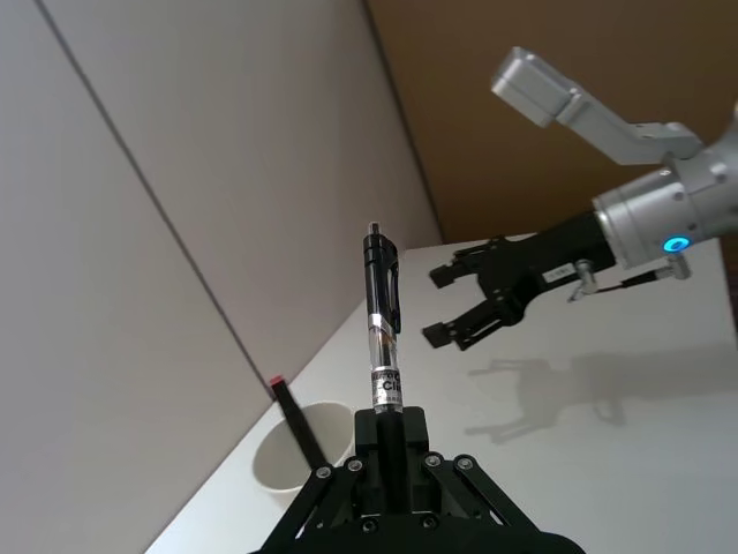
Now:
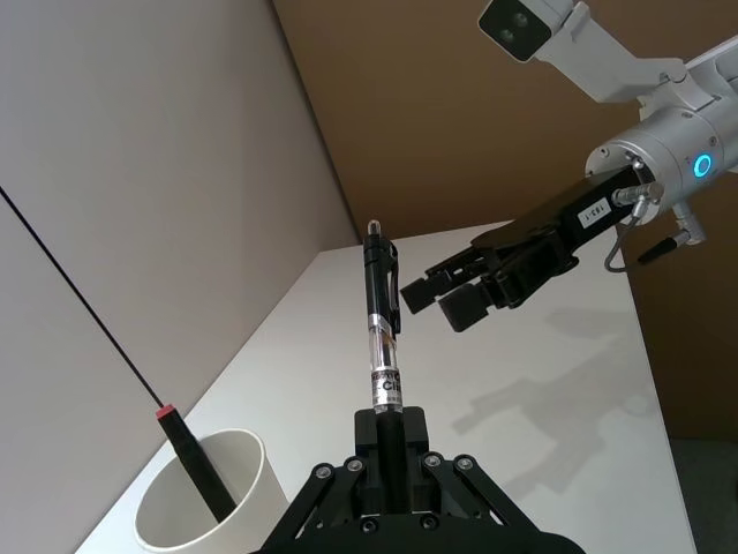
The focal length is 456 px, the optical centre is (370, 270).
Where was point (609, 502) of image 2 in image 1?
[685, 504]
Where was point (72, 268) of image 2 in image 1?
[199, 255]
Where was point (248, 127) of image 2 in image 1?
[346, 130]
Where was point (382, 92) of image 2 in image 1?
[473, 94]
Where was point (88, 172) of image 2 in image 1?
[213, 174]
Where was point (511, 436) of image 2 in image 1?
[587, 433]
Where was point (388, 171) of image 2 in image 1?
[476, 171]
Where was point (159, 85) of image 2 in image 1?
[272, 96]
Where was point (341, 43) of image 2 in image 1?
[436, 48]
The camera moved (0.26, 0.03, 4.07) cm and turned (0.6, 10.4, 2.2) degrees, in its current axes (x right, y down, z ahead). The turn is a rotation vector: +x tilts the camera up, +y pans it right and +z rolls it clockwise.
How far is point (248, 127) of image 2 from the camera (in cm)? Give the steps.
In image 1: (346, 130)
Lens distortion: small
Corrected for the turn = (346, 130) rotated by (-0.6, -10.4, -2.2) degrees = (256, 134)
Shift in x = 256 - 248 = 8 px, too small to triangulate
Estimated depth ≈ 70.5 cm
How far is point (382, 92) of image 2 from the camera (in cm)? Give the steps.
In image 1: (473, 94)
Lens distortion: small
Corrected for the turn = (473, 94) rotated by (-0.6, -10.4, -2.2) degrees = (382, 101)
Shift in y = 101 - 92 = 9 px, too small to triangulate
Estimated depth ≈ 77.6 cm
